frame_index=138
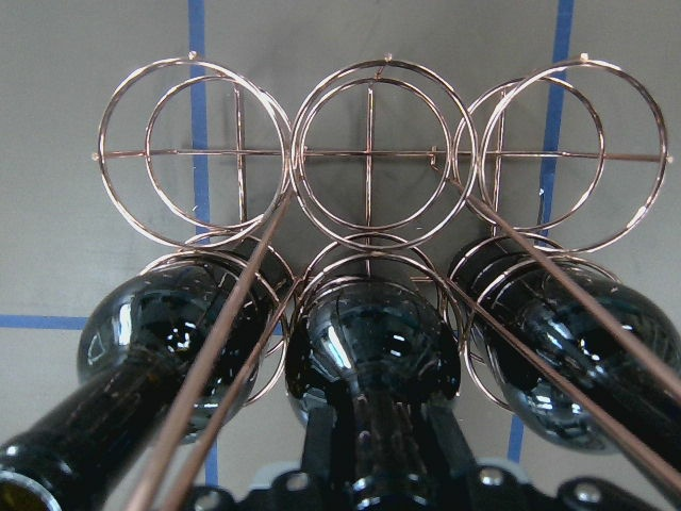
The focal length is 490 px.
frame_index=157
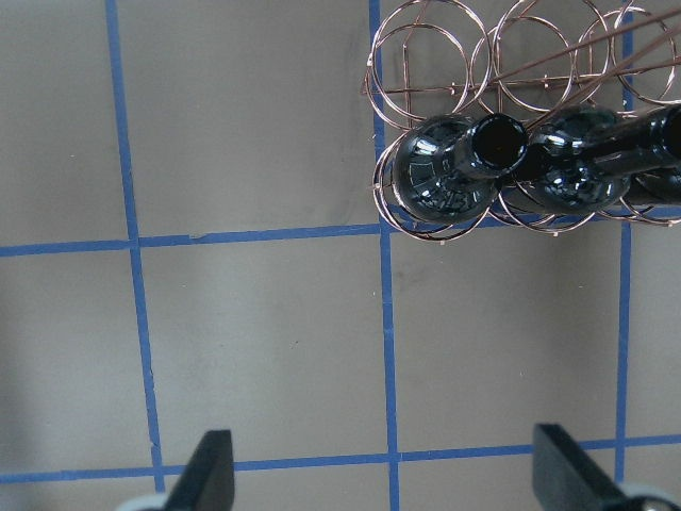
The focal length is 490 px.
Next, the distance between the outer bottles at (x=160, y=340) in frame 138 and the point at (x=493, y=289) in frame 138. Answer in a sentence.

The distance separating the outer bottles at (x=160, y=340) in frame 138 and the point at (x=493, y=289) in frame 138 is roughly 15.2 centimetres.

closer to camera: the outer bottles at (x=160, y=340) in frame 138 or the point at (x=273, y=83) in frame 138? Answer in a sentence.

In the depth comparison of the outer bottles at (x=160, y=340) in frame 138 and the point at (x=273, y=83) in frame 138, the closer one is the outer bottles at (x=160, y=340) in frame 138.

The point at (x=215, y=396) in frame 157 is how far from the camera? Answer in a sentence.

The z-distance from the camera to the point at (x=215, y=396) in frame 157 is 50.1 centimetres.

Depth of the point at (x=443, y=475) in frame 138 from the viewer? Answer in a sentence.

The point at (x=443, y=475) in frame 138 is at a depth of 12.2 centimetres.

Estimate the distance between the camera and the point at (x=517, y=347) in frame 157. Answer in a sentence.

The range from the camera to the point at (x=517, y=347) in frame 157 is 49.8 centimetres.

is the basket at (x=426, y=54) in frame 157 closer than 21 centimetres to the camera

No

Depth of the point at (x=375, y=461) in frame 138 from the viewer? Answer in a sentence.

From the lens, the point at (x=375, y=461) in frame 138 is about 12.3 centimetres away.

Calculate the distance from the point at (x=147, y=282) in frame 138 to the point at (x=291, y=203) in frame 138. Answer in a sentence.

The point at (x=147, y=282) in frame 138 and the point at (x=291, y=203) in frame 138 are 16.2 centimetres apart.

